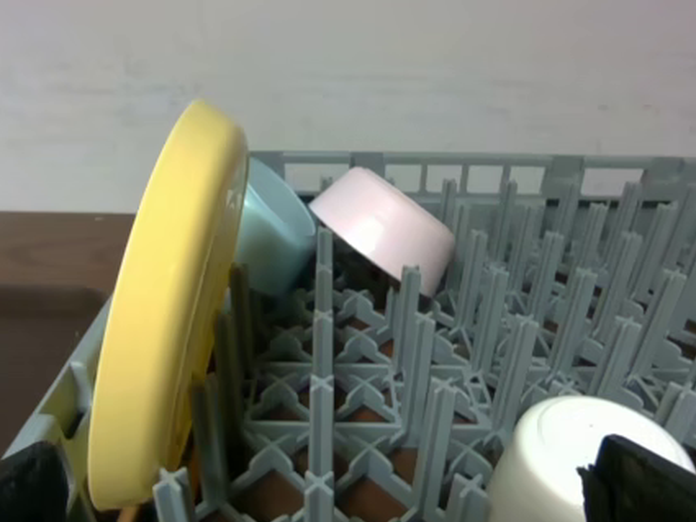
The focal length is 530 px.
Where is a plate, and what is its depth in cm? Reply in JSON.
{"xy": [167, 303], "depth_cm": 16.9}
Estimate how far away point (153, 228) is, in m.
0.171
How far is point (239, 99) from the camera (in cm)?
54.6
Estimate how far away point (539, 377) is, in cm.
35.9
